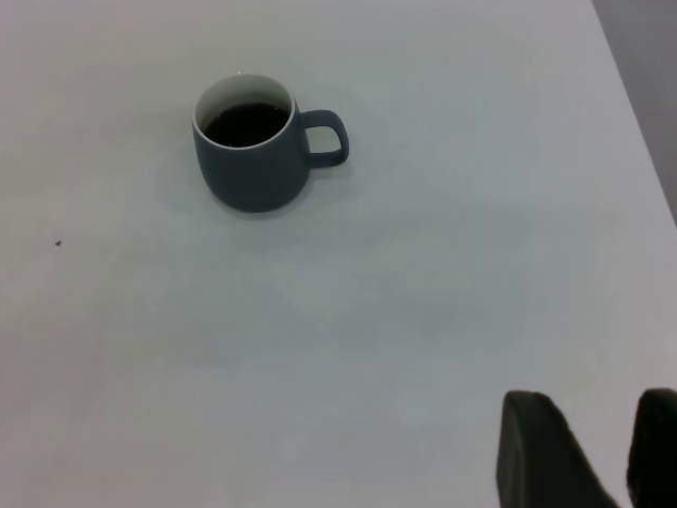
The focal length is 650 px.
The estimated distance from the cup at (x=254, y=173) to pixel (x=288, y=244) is 7.0 cm.
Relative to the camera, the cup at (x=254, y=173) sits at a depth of 52.7 cm.
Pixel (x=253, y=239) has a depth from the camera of 56.3 cm.
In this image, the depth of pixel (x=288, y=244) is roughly 56.0 cm.
